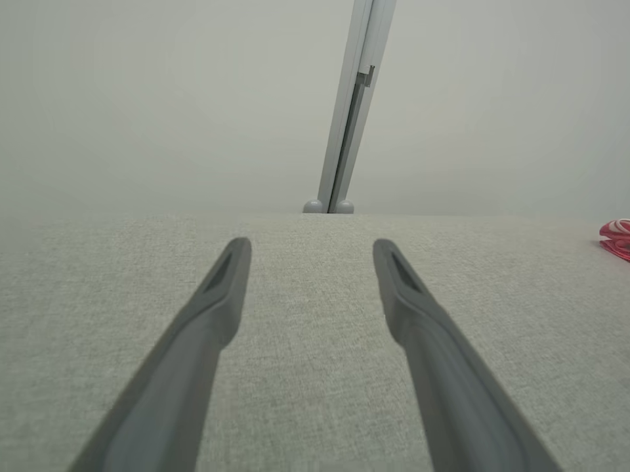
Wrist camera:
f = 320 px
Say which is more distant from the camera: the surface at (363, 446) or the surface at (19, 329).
the surface at (19, 329)

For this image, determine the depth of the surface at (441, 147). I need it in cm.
65.7 cm

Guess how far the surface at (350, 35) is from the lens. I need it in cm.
50.0 cm

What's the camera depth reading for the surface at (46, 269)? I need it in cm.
20.8 cm

